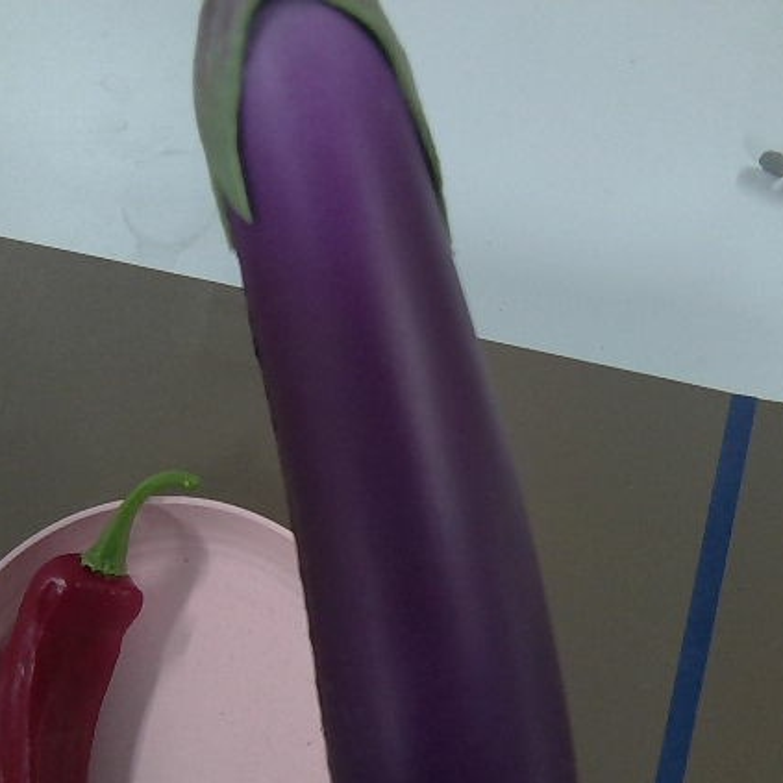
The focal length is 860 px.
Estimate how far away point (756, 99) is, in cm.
47.1
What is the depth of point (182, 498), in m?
0.347
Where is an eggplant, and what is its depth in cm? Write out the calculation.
Pixel: (430, 630)
Opposite edges: (282, 465), (498, 423)
Size in pixels = sqrt((498 - 282)**2 + (465 - 423)**2) = 220 px
Actual size ~ 2.8 cm
Distance from the camera = focal length * actual size / size in pixels = 860 * 2.8 / 220 = 10.9 cm
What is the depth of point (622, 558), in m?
0.348
